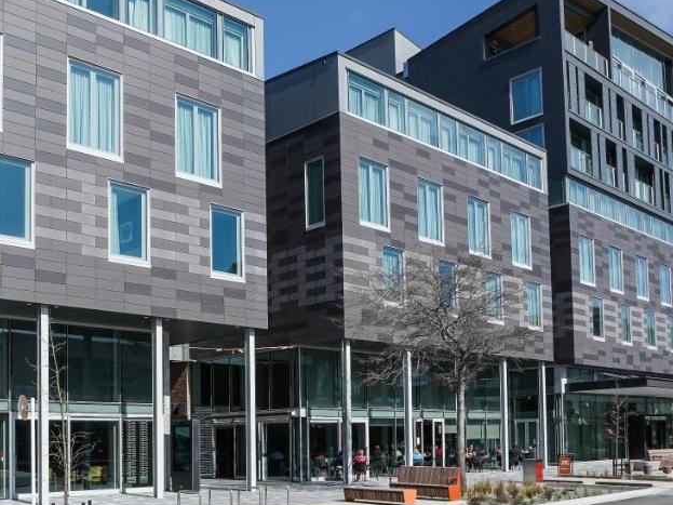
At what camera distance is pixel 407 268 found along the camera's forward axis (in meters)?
41.5

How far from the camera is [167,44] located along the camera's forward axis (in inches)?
1358

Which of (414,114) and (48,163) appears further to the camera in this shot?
(414,114)

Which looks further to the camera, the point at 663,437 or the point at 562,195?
the point at 663,437

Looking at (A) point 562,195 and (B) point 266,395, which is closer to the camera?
(B) point 266,395

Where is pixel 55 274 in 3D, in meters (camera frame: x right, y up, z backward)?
(-7.56, -0.60, -30.33)

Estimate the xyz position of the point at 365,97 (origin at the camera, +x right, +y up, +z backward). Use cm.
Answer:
(114, 604, -4470)

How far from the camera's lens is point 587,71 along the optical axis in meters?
63.9

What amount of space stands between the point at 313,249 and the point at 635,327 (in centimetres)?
3041

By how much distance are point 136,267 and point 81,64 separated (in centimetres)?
605

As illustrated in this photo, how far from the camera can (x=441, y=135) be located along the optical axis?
49434 mm

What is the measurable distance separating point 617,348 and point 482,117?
14588 millimetres

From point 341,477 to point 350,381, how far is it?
11.7 ft

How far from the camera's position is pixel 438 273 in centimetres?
3968

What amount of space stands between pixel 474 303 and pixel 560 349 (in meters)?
23.8

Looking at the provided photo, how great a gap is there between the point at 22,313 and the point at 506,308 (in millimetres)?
23707

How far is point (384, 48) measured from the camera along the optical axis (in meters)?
69.4

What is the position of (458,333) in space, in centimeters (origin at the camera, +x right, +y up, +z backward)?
(376, -250, -3634)

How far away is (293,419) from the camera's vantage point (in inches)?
1737

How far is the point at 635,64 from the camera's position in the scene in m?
73.6

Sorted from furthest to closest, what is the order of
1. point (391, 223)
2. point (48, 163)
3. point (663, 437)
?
point (663, 437) > point (391, 223) > point (48, 163)

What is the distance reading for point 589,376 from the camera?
210ft

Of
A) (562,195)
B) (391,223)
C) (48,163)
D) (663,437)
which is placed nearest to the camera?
(48,163)
